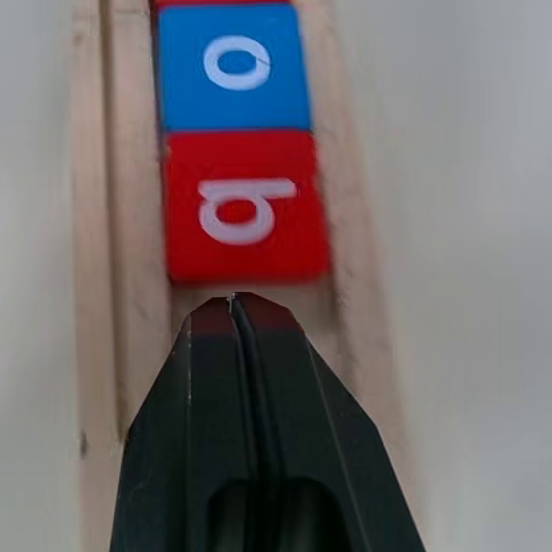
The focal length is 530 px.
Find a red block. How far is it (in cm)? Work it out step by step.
Location: (244, 206)
Edges: (165, 209), (321, 204)
Apparent size = √((321 - 165)² + (209 - 204)²) = 156 px
Physical size ≈ 3.0 cm
Depth = focal length · physical size / apparent size = 530 · 3.0 / 156 = 10.2 cm
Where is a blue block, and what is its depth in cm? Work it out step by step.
Location: (232, 67)
Edges: (160, 69), (303, 65)
Apparent size = √((303 - 160)² + (69 - 65)²) = 143 px
Physical size ≈ 3.0 cm
Depth = focal length · physical size / apparent size = 530 · 3.0 / 143 = 11.1 cm
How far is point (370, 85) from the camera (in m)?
0.124
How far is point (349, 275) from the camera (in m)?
0.106
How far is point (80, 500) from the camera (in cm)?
9.2
